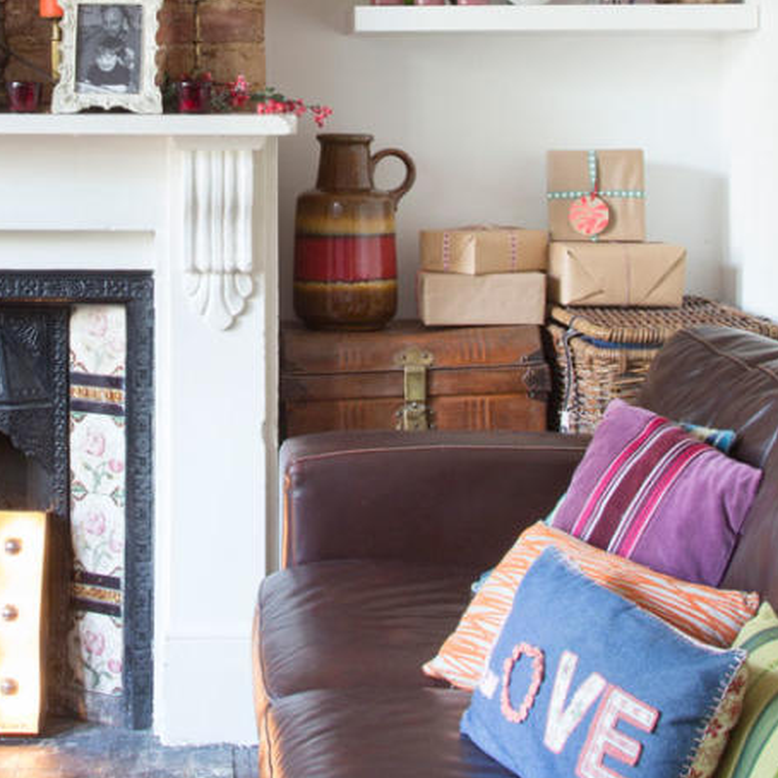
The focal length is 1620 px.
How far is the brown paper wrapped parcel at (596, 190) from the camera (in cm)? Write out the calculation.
Edge pixels: (546, 196), (644, 196)
True span ≈ 20.5 cm
Span in pixels = 644 − 546 = 98 px
Distance from the camera = focal length × true span / span in pixels = 1620 × 20.5 / 98 = 338.9 cm
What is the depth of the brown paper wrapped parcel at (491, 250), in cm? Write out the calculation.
Edge pixels: (419, 252), (547, 248)
True span ≈ 25.8 cm
Span in pixels = √((547 − 419)² + (252 − 248)²) = 128 px
Distance from the camera = focal length × true span / span in pixels = 1620 × 25.8 / 128 = 326.5 cm
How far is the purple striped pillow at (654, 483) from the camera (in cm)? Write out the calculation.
Edge pixels: (579, 461), (741, 532)
True span ≈ 24.0 cm
Span in pixels = √((741 − 579)² + (532 − 461)²) = 177 px
Distance from the camera = focal length × true span / span in pixels = 1620 × 24.0 / 177 = 219.7 cm
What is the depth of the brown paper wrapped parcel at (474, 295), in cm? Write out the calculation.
Edge pixels: (417, 299), (546, 299)
True span ≈ 26.0 cm
Span in pixels = 546 − 417 = 129 px
Distance from the camera = focal length × true span / span in pixels = 1620 × 26.0 / 129 = 326.5 cm
